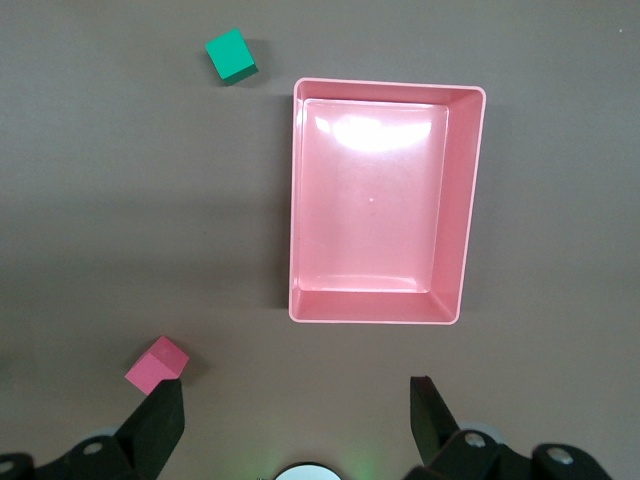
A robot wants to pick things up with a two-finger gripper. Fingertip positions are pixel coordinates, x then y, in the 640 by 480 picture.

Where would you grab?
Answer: [[144, 337], [165, 382]]

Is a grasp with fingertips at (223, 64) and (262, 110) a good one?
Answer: No

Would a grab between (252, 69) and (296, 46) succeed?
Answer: No

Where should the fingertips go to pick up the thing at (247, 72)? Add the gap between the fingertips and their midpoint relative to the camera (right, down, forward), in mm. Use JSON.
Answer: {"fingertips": [[211, 71], [256, 48]], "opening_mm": 71, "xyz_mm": [-123, -253, 534]}

